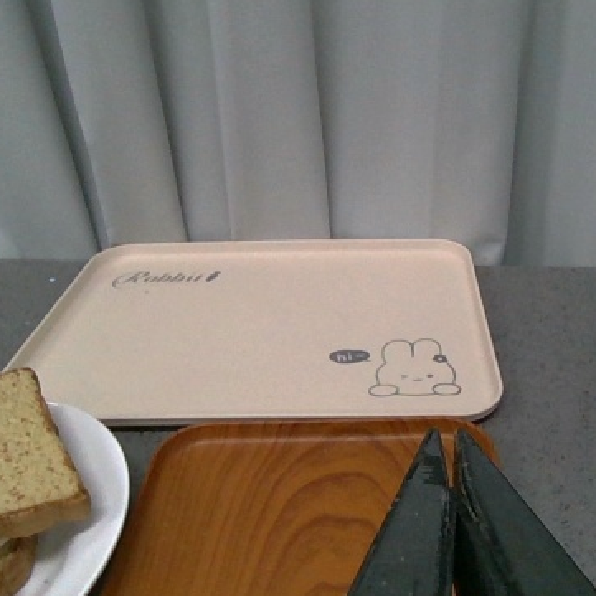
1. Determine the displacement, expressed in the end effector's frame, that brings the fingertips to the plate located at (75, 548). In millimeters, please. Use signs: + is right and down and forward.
-171, 226, 161
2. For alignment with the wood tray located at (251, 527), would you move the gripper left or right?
left
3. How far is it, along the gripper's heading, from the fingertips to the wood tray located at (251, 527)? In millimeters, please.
188
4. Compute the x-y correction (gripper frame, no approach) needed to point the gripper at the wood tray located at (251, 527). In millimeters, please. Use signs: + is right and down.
-81, 239
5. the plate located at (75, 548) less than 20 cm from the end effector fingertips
No.
